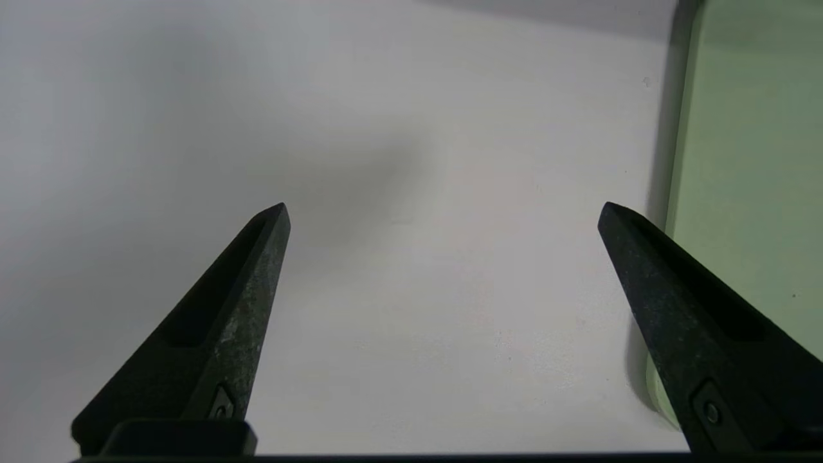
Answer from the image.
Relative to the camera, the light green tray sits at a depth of 24.5cm.
